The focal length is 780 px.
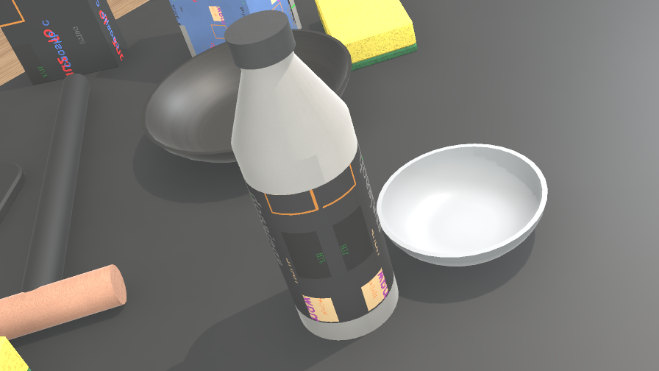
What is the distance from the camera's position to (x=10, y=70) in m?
2.424

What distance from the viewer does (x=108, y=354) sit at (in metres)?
0.478

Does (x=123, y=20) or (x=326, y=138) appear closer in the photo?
(x=326, y=138)

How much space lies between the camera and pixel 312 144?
36.2 cm

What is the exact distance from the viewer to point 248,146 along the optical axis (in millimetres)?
368

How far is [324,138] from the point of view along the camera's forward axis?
36.4 cm

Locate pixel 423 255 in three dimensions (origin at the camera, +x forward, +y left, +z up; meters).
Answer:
(0.438, -0.053, -0.039)

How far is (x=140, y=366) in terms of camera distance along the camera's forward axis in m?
0.464

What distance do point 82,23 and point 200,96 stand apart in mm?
175

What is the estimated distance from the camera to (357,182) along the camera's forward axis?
1.281 feet

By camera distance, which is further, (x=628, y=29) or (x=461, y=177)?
(x=628, y=29)

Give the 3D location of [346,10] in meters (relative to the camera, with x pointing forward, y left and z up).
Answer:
(0.692, -0.015, 0.155)

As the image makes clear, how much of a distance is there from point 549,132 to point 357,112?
153mm

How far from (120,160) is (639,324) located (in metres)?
0.424

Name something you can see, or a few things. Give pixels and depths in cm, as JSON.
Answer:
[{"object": "bottle", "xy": [308, 183], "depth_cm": 37.1}, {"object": "sponge", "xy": [368, 29], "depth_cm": 65.5}, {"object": "bowl", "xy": [462, 204], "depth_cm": 49.8}]

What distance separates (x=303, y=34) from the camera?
2.172ft

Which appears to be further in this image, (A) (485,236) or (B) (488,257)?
(A) (485,236)

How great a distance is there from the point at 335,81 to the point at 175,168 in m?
0.145
